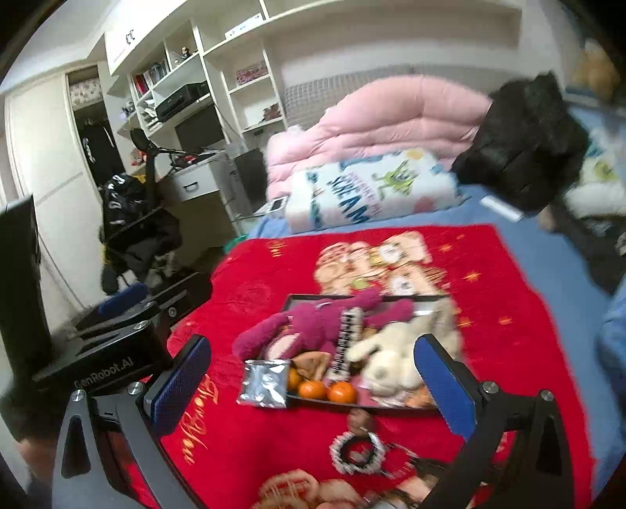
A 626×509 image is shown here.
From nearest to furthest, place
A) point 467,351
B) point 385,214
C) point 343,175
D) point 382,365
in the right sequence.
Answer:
point 382,365, point 467,351, point 385,214, point 343,175

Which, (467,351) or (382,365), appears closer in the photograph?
(382,365)

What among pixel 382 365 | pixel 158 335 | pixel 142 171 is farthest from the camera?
pixel 142 171

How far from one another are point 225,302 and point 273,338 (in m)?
0.24

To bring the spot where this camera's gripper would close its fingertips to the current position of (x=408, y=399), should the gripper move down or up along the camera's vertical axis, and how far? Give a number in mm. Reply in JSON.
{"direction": "down", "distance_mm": 139}

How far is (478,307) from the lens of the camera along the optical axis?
37.1 centimetres

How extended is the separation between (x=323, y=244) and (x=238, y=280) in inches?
10.17

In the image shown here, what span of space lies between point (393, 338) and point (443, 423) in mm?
150

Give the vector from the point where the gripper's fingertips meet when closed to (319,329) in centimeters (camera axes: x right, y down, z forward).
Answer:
(1.0, 6.5, 24.4)

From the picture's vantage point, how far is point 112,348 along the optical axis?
6.9cm

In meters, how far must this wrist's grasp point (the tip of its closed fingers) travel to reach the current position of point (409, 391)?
0.22

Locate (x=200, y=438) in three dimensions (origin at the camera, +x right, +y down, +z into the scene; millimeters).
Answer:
(-182, 282, 287)

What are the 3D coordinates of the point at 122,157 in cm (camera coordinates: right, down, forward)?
(-181.9, -103.9, 160.0)

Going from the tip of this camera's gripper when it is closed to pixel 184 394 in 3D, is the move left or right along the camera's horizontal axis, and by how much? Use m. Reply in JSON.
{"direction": "left", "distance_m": 0.054}

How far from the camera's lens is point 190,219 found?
5.464 ft

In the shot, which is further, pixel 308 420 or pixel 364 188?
pixel 364 188

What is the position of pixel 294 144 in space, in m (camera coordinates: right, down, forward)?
(-0.091, -0.603, 1.092)

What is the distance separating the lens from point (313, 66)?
106.4cm

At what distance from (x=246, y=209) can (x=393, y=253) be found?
98.3 cm

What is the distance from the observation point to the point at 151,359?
3.02 inches

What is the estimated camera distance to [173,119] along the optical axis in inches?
50.70

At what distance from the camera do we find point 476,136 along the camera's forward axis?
624 mm

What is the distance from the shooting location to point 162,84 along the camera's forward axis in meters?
1.12

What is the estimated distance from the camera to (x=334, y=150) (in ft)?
3.38

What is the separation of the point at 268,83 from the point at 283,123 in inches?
12.19

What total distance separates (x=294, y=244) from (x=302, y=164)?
55.9cm

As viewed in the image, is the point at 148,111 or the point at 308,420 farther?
the point at 148,111
